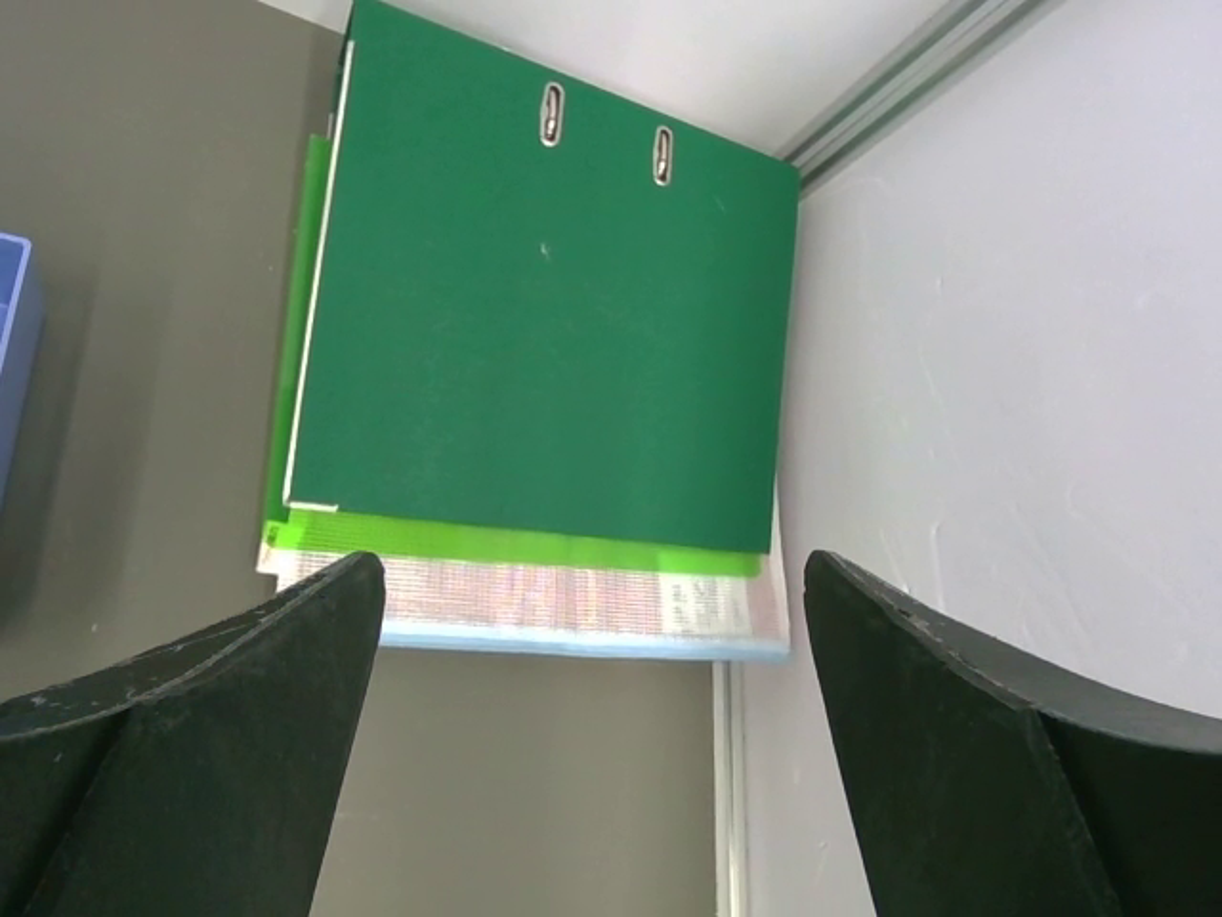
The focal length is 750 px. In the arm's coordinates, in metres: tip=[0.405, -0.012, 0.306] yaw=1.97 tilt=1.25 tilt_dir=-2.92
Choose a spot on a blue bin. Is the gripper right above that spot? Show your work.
Blue bin: at (20, 281)
Where the gripper would land: (336, 662)
Error right in the picture ≈ -0.153 m
Error up in the picture ≈ 0.136 m
Picture right, in the arm's axes = (cos(yaw), sin(yaw)) = (cos(1.97), sin(1.97)) = (-0.389, 0.921)
Picture up, in the arm's axes = (-sin(yaw), cos(yaw)) = (-0.921, -0.389)
Move = error right * picture right + error up * picture up = -0.153 * (-0.389, 0.921) + 0.136 * (-0.921, -0.389) = (-0.066, -0.194) m
Target = tip + move = (0.405, -0.012) + (-0.066, -0.194) = (0.339, -0.206) m
Distance to move = sqrt((-0.066)^2 + (-0.194)^2) = 0.205 m
Lined up (within 0.02 m)? 0.205 >= 0.02, so no
